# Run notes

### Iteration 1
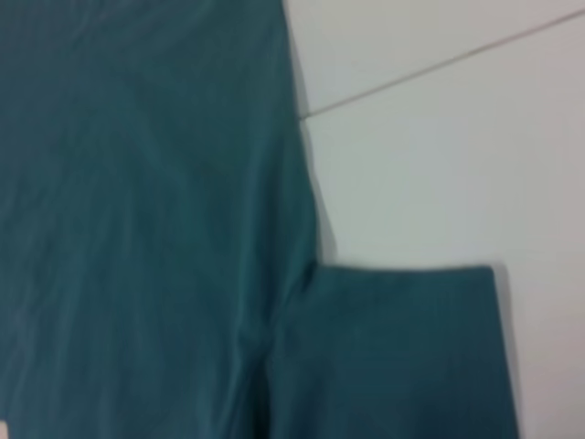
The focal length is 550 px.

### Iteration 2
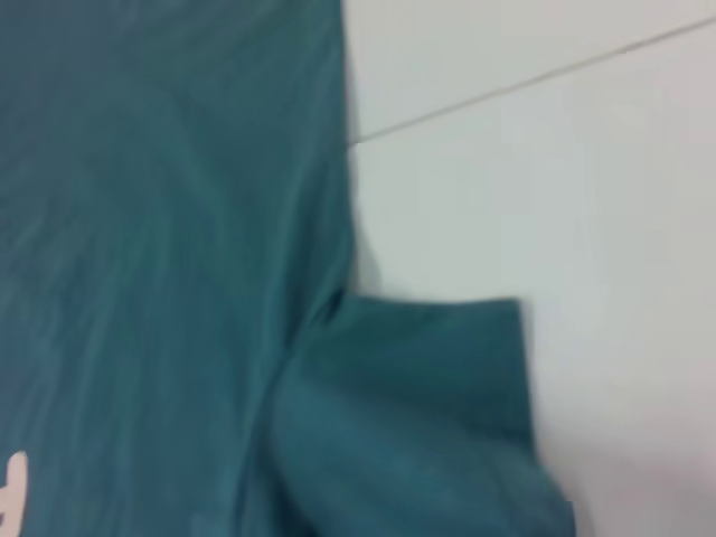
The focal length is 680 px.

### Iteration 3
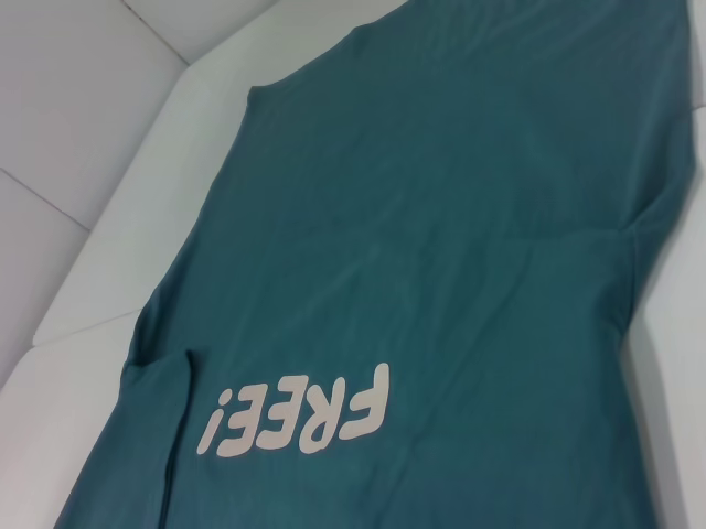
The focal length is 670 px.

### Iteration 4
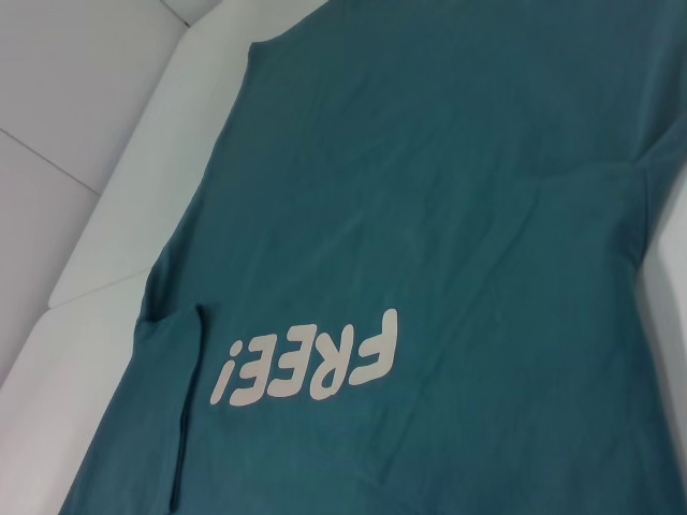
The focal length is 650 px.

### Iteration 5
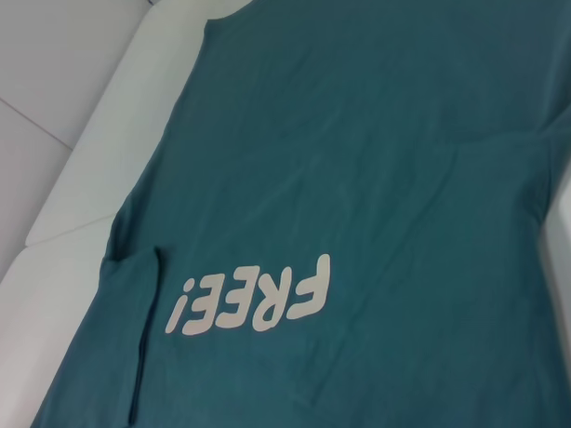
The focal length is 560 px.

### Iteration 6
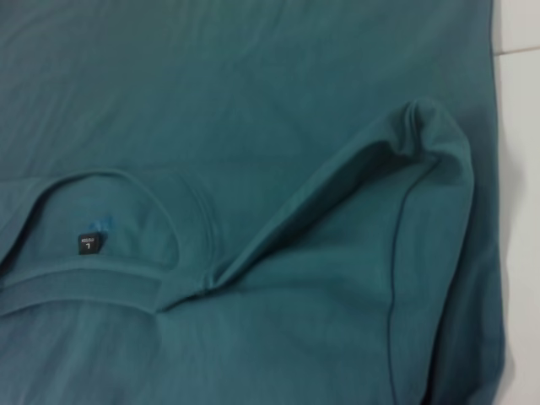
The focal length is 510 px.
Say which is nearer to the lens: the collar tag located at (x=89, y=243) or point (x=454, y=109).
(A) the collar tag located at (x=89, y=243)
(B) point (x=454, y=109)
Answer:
B
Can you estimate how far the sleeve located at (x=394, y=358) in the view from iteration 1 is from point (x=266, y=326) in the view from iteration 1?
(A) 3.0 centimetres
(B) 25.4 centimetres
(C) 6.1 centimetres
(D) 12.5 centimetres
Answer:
C
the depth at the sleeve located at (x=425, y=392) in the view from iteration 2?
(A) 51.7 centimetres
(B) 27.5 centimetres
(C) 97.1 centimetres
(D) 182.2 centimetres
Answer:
B
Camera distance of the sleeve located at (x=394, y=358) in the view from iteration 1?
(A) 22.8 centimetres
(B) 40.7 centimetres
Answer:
A
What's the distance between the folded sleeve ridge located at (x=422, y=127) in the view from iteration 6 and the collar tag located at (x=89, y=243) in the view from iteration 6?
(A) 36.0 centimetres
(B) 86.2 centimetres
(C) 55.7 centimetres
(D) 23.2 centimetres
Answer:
D
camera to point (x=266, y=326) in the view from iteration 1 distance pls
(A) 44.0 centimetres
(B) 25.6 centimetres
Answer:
B
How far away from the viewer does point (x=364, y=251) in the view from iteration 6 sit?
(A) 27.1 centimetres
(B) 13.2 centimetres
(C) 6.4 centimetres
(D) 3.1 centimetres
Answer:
A
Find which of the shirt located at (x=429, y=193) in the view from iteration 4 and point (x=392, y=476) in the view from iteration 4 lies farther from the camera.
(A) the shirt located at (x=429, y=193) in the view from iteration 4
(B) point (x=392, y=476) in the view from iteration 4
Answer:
A
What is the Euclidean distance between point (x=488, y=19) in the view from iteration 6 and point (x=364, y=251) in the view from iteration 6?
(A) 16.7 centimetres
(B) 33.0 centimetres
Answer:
A
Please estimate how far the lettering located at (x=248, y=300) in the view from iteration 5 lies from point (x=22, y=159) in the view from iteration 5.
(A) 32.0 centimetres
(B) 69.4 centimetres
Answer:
B
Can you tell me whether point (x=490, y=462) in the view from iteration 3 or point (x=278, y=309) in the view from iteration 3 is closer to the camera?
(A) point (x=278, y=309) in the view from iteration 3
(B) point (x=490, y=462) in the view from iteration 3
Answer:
B
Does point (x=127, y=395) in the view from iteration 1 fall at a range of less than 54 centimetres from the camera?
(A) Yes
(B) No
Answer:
A
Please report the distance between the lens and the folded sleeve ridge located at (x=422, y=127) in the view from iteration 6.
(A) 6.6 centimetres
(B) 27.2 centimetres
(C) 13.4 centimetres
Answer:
B
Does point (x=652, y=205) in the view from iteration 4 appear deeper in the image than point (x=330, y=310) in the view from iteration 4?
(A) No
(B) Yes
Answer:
A
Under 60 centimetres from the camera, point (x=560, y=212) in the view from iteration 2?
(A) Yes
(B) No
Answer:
A
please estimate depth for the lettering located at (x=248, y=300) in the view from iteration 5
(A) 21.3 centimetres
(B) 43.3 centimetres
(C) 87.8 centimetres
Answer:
B
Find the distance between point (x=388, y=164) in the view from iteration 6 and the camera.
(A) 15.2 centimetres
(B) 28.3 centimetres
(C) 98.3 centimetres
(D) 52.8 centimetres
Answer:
B
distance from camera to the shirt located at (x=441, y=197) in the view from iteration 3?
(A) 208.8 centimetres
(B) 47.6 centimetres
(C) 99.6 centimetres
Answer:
B
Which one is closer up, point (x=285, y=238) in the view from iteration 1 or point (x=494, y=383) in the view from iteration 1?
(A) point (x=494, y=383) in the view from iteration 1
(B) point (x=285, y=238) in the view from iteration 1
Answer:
A
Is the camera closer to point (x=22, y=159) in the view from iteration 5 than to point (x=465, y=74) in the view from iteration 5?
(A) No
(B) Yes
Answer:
A
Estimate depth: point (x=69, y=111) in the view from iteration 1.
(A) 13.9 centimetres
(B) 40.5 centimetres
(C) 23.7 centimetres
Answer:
B
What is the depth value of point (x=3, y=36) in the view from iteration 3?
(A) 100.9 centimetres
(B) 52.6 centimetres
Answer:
A
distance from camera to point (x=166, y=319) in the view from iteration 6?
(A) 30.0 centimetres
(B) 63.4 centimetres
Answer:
A
